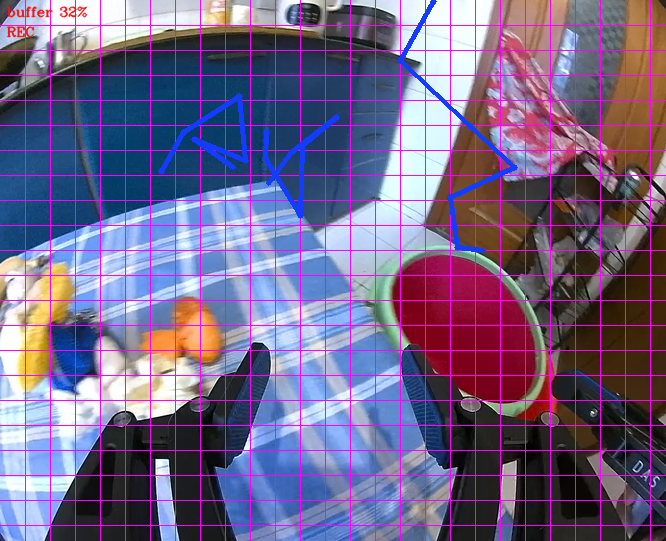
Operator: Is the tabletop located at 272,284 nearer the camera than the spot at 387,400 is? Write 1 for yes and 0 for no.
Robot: 0
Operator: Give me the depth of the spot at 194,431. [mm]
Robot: Close to 60mm.
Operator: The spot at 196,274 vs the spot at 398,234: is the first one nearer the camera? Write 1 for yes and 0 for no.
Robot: 1
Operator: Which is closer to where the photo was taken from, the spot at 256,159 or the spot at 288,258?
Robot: The spot at 288,258 is nearer.
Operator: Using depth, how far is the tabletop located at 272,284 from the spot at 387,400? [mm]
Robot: approx 147mm
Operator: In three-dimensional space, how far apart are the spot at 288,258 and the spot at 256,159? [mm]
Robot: I get 552mm.
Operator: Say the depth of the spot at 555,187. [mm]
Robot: The camera is 801mm from the spot at 555,187.
